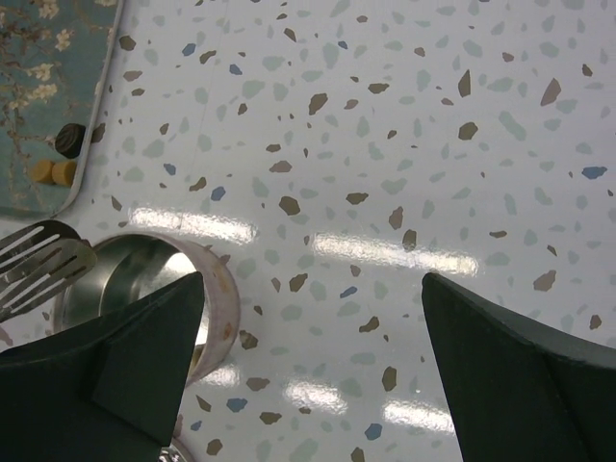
<question>Tell me the distance between the camera and the point at (369, 234).</question>
<answer>33.7 cm</answer>
<question>Let me know the depth of the point at (292, 126).</question>
<answer>35.9 cm</answer>
<question>Can you tell how far the point at (228, 55) is from the camera?</question>
<answer>37.7 cm</answer>
